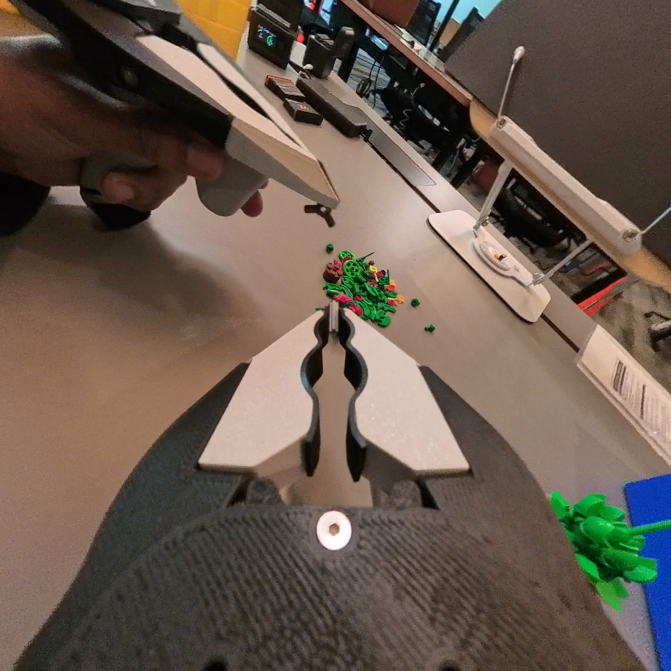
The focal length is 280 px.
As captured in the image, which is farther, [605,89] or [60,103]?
[605,89]

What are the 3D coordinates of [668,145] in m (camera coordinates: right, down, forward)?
(0.323, -0.185, 0.273)

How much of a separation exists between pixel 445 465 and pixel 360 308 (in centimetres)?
19.1

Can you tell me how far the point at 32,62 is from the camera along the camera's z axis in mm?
120

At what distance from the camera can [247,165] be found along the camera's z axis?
146mm

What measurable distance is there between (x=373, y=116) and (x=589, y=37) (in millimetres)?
416

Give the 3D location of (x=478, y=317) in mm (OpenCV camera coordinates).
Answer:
(179, -22, 350)

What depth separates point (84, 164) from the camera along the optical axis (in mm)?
157

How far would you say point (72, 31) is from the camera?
0.097 m

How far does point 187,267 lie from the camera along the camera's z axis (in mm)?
205

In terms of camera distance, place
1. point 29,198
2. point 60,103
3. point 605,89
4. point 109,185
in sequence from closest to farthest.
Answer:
point 60,103, point 109,185, point 29,198, point 605,89

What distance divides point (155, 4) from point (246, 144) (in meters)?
0.071

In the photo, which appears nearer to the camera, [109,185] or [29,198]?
[109,185]

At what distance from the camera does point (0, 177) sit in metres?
0.161

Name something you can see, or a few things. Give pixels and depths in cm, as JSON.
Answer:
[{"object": "grey bench", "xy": [145, 326], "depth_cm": 16.9}, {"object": "blue bin", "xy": [653, 544], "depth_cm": 23.6}, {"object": "green plastic plant", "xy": [606, 552], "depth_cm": 13.1}]

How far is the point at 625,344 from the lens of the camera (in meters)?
2.761

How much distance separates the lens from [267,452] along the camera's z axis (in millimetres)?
67

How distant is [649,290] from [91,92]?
23.091 ft
